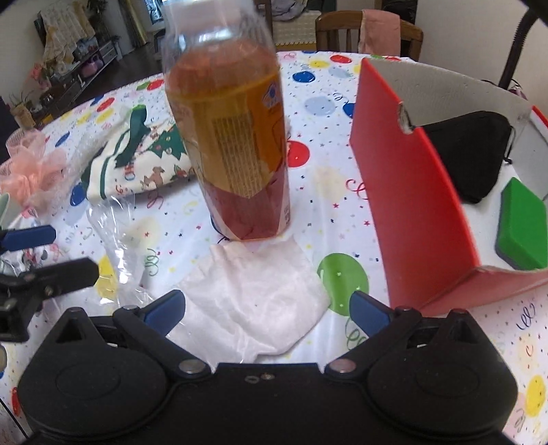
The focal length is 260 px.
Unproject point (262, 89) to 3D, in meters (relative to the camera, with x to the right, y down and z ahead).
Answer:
(-0.004, -0.067, 0.106)

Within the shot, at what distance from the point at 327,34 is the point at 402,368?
951 mm

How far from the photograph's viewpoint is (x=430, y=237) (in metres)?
0.113

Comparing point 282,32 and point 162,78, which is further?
point 282,32

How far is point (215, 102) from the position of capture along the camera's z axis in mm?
102

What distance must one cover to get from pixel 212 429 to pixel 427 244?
0.415ft

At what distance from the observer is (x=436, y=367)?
0.051m

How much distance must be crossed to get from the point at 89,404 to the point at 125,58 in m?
4.537

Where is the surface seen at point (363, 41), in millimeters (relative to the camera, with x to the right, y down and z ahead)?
(337, -686, 685)

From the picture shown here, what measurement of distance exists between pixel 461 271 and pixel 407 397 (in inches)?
2.67

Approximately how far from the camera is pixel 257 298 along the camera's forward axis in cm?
17.0

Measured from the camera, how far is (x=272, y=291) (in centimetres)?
17.3

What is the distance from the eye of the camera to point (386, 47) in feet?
2.202

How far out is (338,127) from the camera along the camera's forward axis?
10.90 inches

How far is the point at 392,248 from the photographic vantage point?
169mm

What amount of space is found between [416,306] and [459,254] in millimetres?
52

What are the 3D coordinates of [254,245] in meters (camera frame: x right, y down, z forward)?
(-0.012, 0.011, 0.207)

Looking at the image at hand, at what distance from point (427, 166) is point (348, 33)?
35.66 inches

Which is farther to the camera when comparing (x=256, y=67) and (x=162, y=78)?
(x=162, y=78)

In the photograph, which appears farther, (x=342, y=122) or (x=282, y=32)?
(x=282, y=32)

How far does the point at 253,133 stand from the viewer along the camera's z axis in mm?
122

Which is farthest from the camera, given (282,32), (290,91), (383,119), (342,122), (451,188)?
(282,32)

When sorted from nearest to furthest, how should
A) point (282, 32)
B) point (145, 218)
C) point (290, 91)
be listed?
1. point (145, 218)
2. point (290, 91)
3. point (282, 32)
